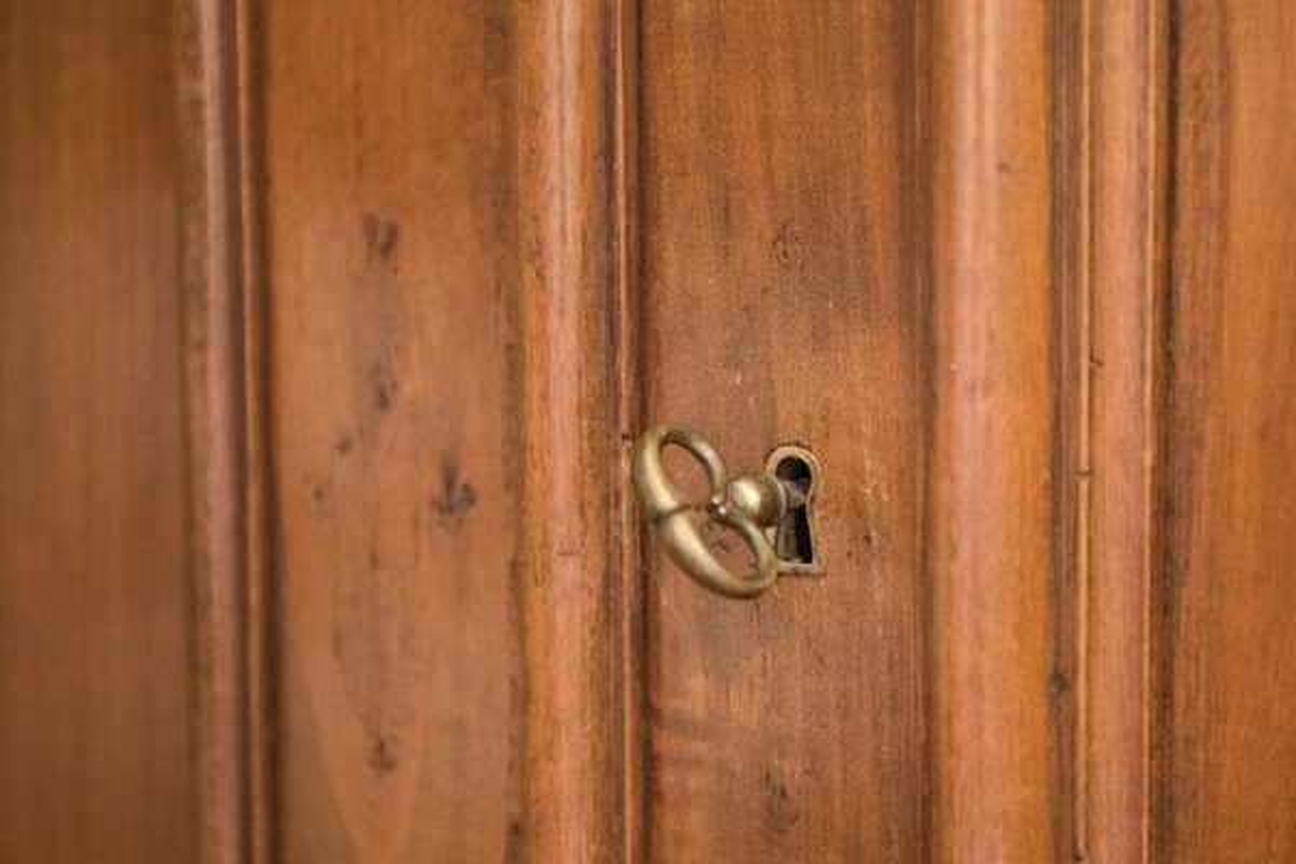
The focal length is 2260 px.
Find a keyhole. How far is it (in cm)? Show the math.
Position in the image: (798, 513)
Edges: (793, 446), (802, 575)
Apparent size = √((802 - 793)² + (575 - 446)²) = 129 px
Physical size ≈ 2.4 cm
Distance = focal length × physical size / apparent size = 2260 × 2.4 / 129 = 42.0 cm
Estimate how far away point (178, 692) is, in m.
0.54
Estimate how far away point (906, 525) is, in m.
0.41
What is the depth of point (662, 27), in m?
0.43
